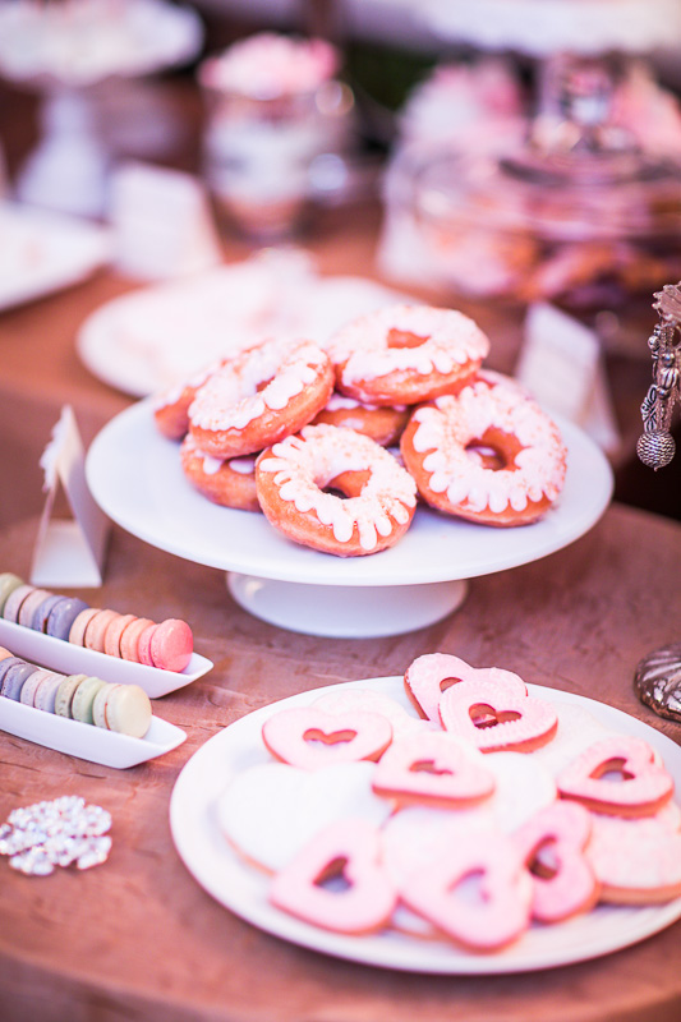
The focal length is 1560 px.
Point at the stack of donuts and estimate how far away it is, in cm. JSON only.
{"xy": [368, 432], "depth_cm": 91.8}
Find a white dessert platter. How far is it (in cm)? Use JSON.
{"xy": [312, 575], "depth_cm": 82.8}
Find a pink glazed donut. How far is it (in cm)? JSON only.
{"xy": [486, 454], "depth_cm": 92.5}
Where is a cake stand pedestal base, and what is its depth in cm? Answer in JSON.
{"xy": [346, 607], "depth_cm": 93.2}
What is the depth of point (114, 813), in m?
0.79
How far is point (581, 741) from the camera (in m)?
0.79
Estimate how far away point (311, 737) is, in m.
0.78
